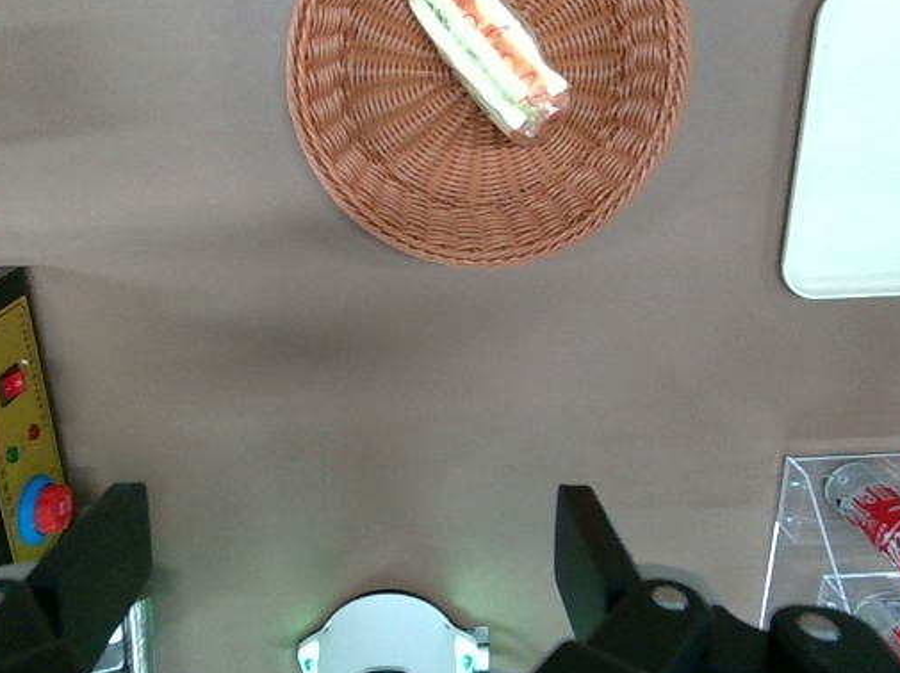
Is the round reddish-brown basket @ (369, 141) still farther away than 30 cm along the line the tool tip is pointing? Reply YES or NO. YES.
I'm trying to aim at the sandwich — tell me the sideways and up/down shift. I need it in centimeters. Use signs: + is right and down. [6.6, -15.5]
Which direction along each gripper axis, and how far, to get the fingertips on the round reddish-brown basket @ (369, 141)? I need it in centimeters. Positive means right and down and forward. [-1.8, -9.2, 41.9]
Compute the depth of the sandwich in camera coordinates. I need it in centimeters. 46.0
